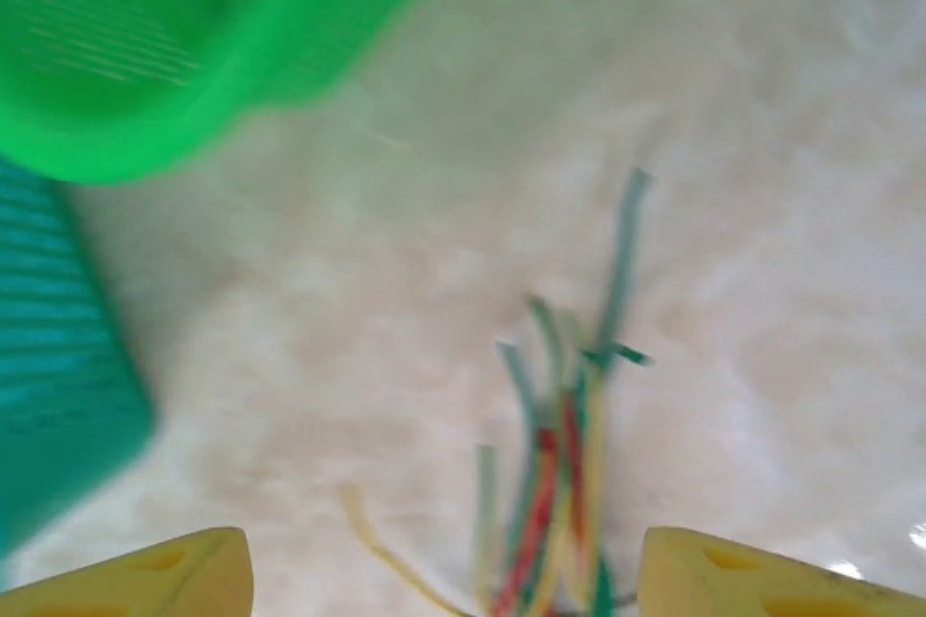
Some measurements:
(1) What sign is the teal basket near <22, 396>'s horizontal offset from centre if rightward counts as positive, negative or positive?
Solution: negative
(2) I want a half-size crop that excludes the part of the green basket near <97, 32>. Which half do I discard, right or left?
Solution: left
